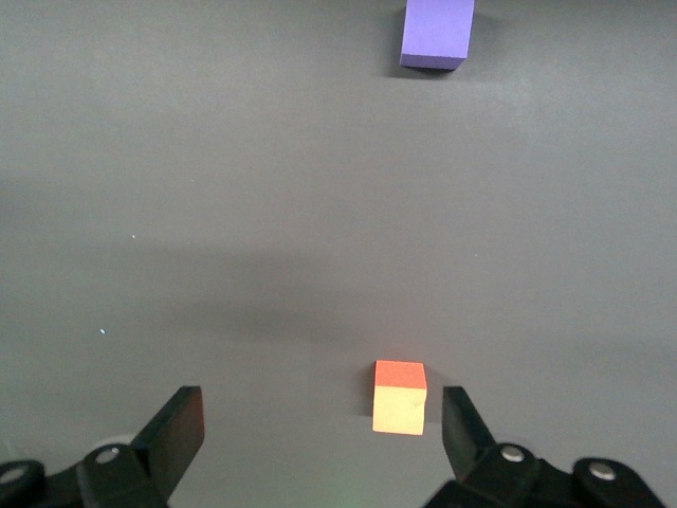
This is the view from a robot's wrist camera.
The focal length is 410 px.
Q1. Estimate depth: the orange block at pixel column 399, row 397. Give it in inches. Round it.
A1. That's 18 in.

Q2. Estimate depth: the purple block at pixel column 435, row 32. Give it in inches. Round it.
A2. That's 15 in.

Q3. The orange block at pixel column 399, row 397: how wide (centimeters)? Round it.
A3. My estimate is 6 cm.

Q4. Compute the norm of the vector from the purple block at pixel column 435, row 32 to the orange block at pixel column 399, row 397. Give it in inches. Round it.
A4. Best guess: 15 in.

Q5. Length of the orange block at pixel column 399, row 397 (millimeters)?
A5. around 85 mm

